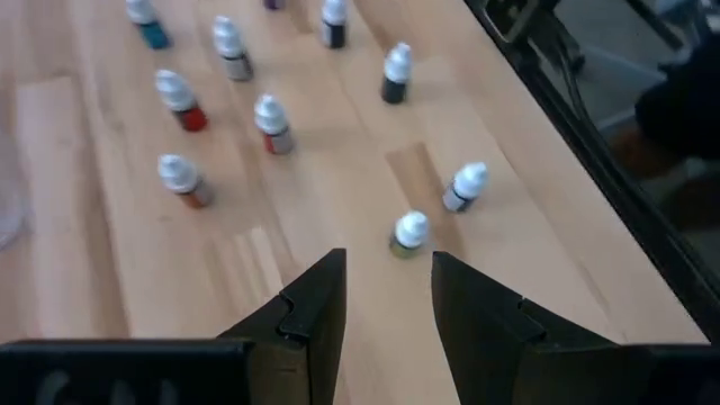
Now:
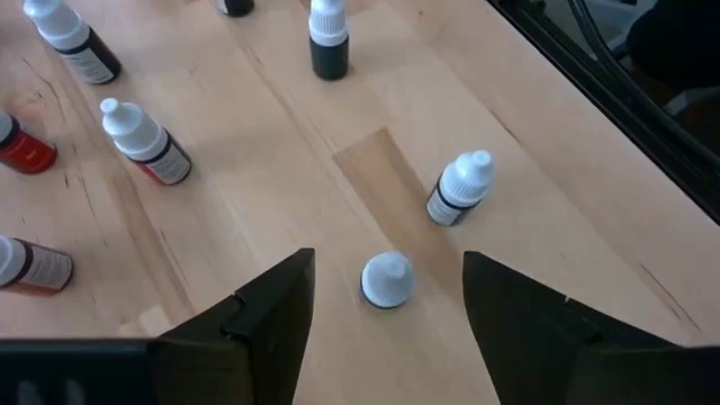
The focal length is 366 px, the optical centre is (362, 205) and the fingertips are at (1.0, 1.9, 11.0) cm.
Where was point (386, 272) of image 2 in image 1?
[413, 222]
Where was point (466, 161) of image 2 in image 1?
[472, 169]
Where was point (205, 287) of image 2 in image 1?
[292, 223]
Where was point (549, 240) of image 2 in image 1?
[520, 232]
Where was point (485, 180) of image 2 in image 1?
[483, 181]
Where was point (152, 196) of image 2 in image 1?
[264, 159]
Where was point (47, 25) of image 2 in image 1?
[227, 42]
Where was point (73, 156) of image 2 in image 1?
[217, 125]
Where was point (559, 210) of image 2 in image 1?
[530, 214]
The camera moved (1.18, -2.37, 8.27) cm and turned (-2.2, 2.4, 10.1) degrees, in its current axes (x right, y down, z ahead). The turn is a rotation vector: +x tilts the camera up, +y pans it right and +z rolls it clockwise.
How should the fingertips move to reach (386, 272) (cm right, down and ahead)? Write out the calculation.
Match in image 1: (413, 222)
Lens distortion: small
With the camera's turn undone = (413, 222) rotated by (2.2, -2.4, -10.1) degrees = (398, 200)
Disparity in y = 200 - 272 = -72 px
Pixels from centre = 200 - 205 = -5 px
Depth = (focal length * move down - pixels from centre * move ahead) / disparity = (366 * (-2.37) - (-5) * 8.27) / (-72) = (-867.42 - (-41.35)) / (-72) = -826.07 / (-72) = 11.5 cm
Right of the camera = (x - centre x) * depth / focal length = (386 - 362) * 11.5 / 366 = 0.8 cm
Down from the camera = (y - centre y) * depth / focal length = (272 - 205) * 11.5 / 366 = 2.1 cm
From the fingertips = (right, down, depth) - fingertips = (0.8, 2.1, 11.5) - (1.0, 1.9, 11.0) = (-0.2, 0.2, 0.5) cm
Between the fingers? yes
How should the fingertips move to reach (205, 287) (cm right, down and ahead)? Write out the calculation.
Match in image 1: (292, 223)
Lens distortion: small
With the camera's turn undone = (292, 223) rotated by (2.2, -2.4, -10.1) degrees = (279, 223)
Disparity in x = 279 - 205 = 74 px
Pixels from centre = 279 - 362 = -83 px
Depth = (focal length * move right - pixels from centre * move ahead) / disparity = (366 * 1.18 - (-83) * 8.27) / 74 = (431.88 - (-686.41)) / 74 = 1118.29 / 74 = 15.1 cm
Right of the camera = (x - centre x) * depth / focal length = (205 - 362) * 15.1 / 366 = -6.5 cm
Down from the camera = (y - centre y) * depth / focal length = (287 - 205) * 15.1 / 366 = 3.4 cm
From the fingertips = (right, down, depth) - fingertips = (-6.5, 3.4, 15.1) - (1.0, 1.9, 11.0) = (-7.5, 1.5, 4.1) cm
Between the fingers? no
